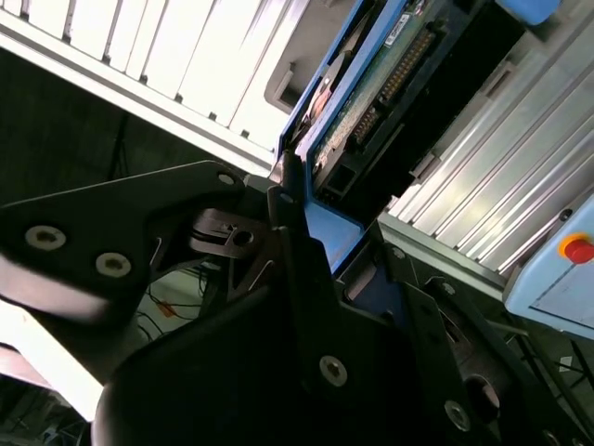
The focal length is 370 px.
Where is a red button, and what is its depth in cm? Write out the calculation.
Pixel: (580, 250)
Opposite edges: (579, 240), (579, 263)
Apparent size = 263 − 240 = 23 px
Real size ≈ 2.8 cm
Distance from the camera = focal length × real size / apparent size = 370 × 2.8 / 23 = 45.0 cm
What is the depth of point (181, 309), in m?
1.477
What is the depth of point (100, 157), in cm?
129.9
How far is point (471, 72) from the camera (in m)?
0.110
